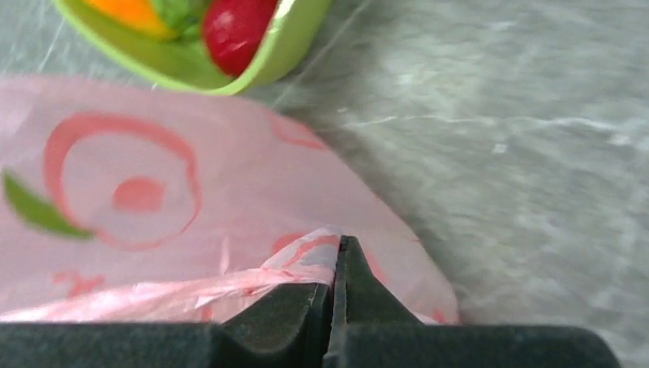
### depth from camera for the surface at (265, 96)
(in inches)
That's 16.5 inches.

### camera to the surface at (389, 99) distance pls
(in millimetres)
360 millimetres, roughly.

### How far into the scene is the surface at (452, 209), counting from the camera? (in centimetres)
Around 34.0 centimetres.

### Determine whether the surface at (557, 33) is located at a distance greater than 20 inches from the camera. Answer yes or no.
No

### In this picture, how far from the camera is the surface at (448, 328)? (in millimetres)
Estimated at 33 millimetres.

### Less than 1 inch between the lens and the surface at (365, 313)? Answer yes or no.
No

